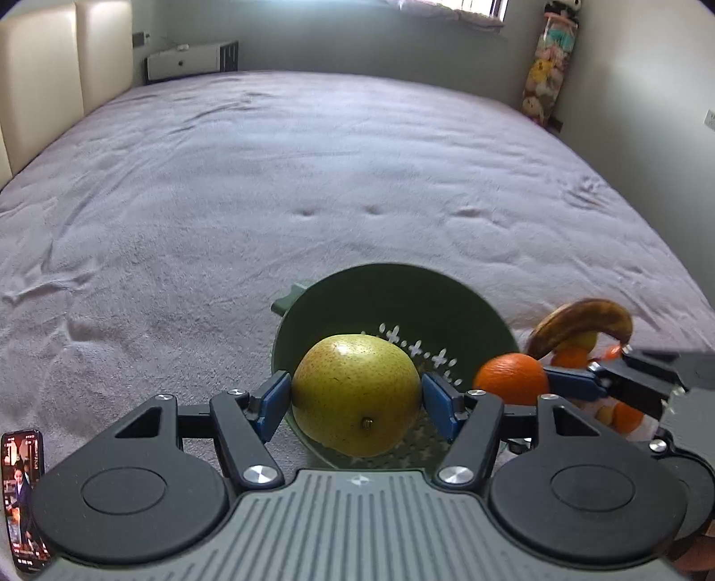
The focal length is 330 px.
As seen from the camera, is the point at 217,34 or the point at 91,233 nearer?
the point at 91,233

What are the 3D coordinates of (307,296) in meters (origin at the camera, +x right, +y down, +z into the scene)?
(-0.042, -0.003, 0.271)

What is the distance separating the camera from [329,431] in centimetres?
12.9

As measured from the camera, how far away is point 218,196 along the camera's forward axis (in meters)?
0.497

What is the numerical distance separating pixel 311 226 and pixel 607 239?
2.116ft

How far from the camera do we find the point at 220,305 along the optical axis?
1.149 ft

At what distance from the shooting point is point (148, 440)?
65 millimetres

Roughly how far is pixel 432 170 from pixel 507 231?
22.1cm

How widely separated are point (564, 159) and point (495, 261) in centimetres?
83.0

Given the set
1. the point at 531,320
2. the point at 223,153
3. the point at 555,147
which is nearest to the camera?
the point at 531,320

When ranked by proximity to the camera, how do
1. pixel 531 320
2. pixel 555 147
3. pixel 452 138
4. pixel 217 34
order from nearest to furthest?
1. pixel 531 320
2. pixel 452 138
3. pixel 555 147
4. pixel 217 34

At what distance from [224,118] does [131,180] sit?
0.364 m

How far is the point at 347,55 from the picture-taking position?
174.4cm

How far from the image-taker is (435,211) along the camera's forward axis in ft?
1.758

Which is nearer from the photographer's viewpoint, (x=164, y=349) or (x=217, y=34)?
(x=164, y=349)

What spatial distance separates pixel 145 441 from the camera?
64 millimetres

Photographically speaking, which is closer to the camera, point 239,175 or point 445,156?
point 239,175

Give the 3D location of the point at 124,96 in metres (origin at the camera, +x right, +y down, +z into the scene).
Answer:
(-1.055, -0.907, 1.004)

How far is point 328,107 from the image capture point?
87.6 cm

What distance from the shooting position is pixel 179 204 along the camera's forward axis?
47.5cm

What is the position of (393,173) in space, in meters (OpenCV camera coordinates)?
(0.067, -0.243, 0.614)

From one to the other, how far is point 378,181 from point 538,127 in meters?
1.124

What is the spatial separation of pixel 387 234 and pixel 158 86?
1.425 m
